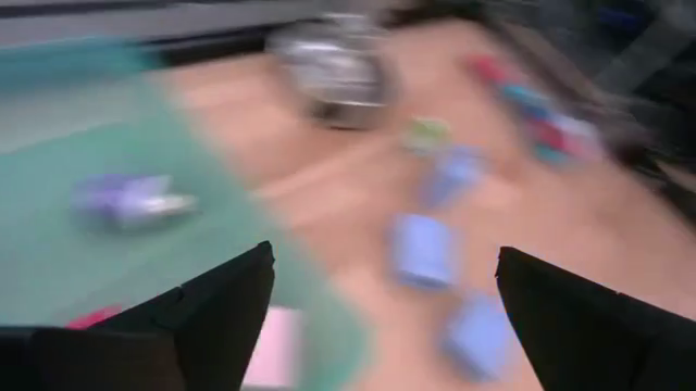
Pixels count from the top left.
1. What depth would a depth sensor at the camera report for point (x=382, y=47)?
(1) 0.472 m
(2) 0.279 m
(1)
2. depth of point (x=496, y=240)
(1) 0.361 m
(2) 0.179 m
(1)
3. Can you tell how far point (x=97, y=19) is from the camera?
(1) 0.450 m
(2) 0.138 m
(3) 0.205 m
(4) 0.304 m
(4)
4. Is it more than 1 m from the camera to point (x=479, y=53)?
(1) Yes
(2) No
(2)
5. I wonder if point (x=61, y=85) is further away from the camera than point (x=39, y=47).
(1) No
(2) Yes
(2)
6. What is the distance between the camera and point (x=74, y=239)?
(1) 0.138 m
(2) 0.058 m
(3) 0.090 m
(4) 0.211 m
(4)
